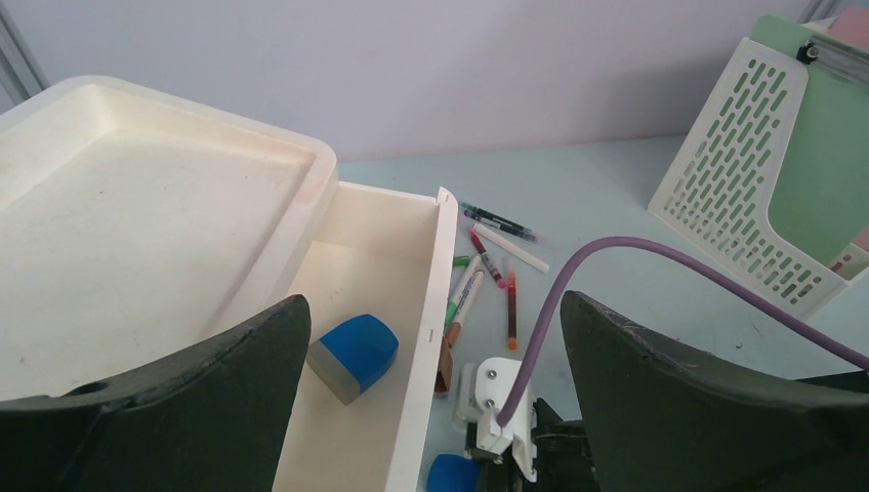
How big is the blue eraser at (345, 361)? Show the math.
True span ≈ 5.5 cm
Edge pixels: (324, 381), (385, 325)
Span in pixels = √((385 − 324)² + (381 − 325)²) = 83 px
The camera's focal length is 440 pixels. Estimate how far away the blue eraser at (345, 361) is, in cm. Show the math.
Distance from the camera = focal length × true span / span in pixels = 440 × 5.5 / 83 = 29.2 cm
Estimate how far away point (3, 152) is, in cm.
26.1
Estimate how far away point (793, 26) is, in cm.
47.1
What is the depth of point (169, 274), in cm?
24.7
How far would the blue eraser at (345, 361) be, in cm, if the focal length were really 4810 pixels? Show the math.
Distance from the camera = focal length × true span / span in pixels = 4810 × 5.5 / 83 = 318.7 cm
